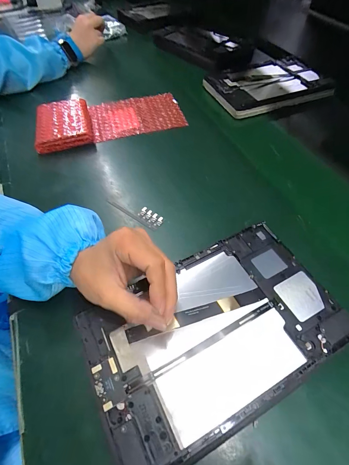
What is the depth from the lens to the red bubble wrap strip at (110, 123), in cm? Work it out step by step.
Edge pixels: (35, 131), (177, 102)
Real size across the view ≈ 27.8 cm
Apparent size = √((177 - 35)² + (131 - 102)²) = 145 px
Focal length ≈ 250 px
Depth = focal length × real size / apparent size = 250 × 27.8 / 145 = 47.9 cm
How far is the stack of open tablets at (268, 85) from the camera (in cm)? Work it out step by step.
Edge pixels: (220, 105), (329, 78)
Real size across the view ≈ 25.6 cm
Apparent size = √((329 - 220)² + (105 - 78)²) = 112 px
Depth = focal length × real size / apparent size = 250 × 25.6 / 112 = 57.1 cm
